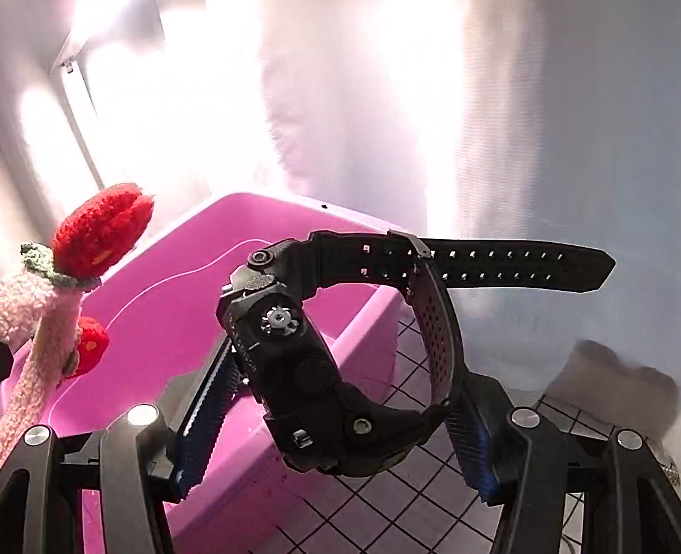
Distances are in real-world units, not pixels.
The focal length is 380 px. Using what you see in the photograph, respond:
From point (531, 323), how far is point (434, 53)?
0.20 meters

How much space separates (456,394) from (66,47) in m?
0.50

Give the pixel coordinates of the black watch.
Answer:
[319,346]

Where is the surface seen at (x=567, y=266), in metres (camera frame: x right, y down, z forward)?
(0.084, -0.003, 0.123)

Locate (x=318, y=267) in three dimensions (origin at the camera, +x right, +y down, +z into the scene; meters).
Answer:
(-0.007, -0.003, 0.119)

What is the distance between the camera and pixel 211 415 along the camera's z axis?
88 mm

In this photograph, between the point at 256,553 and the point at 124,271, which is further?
the point at 124,271

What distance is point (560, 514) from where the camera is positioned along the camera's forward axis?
0.05 meters

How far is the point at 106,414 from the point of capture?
345mm

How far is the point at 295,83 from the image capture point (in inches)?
11.65

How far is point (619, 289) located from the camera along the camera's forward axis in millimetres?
251

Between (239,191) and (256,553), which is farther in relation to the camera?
(239,191)

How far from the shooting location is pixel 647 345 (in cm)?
25.2

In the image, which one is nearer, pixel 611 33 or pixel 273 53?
pixel 611 33

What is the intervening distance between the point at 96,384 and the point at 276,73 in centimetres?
35.9

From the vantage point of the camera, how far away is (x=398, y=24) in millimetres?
249

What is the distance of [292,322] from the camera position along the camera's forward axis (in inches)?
3.69

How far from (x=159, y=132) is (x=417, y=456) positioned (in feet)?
1.79
